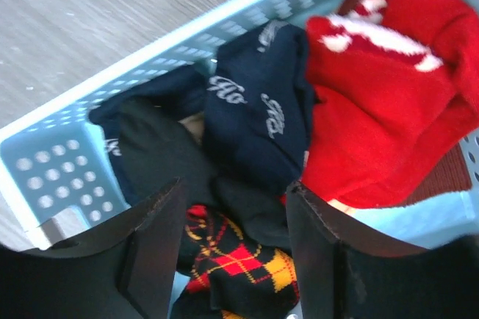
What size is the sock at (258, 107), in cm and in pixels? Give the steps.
Physical size ≈ 10.1 cm
Opposite edges: (250, 182), (268, 24)
Size in the image = √((268 − 250)² + (182 − 24)²) = 159 px
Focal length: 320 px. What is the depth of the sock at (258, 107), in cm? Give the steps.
Distance from the camera = focal length × physical size / size in the image = 320 × 10.1 / 159 = 20.3 cm
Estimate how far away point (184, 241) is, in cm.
25.6
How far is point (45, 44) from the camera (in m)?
0.265
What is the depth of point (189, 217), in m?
0.209
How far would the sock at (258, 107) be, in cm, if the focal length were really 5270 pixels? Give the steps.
Distance from the camera = focal length × physical size / size in the image = 5270 × 10.1 / 159 = 334.8 cm
